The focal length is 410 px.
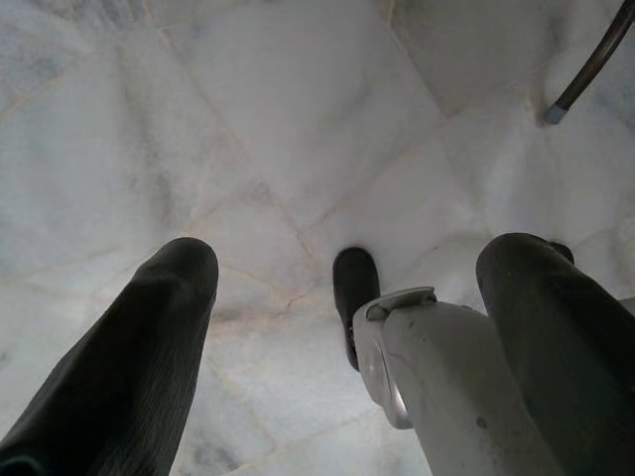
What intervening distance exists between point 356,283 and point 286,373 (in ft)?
0.593

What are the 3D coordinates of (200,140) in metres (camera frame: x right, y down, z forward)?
(-0.177, -0.145, 0.597)

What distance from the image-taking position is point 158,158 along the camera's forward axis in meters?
0.600

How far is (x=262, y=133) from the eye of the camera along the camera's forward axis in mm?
595

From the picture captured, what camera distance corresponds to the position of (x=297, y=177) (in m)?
0.599

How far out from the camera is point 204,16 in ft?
1.916

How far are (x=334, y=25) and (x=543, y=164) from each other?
0.371 meters

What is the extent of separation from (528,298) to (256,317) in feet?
1.838

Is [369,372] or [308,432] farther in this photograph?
[308,432]

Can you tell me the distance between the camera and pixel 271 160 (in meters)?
0.597

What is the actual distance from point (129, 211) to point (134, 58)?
22.8 centimetres

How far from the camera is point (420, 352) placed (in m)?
0.209

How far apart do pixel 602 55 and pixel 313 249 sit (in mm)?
451

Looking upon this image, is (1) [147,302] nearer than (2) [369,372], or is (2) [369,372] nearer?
(1) [147,302]

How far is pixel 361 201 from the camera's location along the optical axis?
60.0cm

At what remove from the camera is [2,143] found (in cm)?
60.3

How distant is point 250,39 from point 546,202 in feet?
1.647

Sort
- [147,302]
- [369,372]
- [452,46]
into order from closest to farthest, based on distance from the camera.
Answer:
[147,302] → [369,372] → [452,46]

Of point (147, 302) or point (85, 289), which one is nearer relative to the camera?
point (147, 302)

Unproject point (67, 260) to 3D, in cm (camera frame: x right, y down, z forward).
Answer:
(-38.8, 3.4, 61.5)

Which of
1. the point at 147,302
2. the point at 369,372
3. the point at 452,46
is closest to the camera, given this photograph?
the point at 147,302

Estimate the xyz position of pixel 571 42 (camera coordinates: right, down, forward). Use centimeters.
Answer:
(37.0, -28.9, 58.7)

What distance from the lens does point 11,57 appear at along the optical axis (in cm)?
59.3
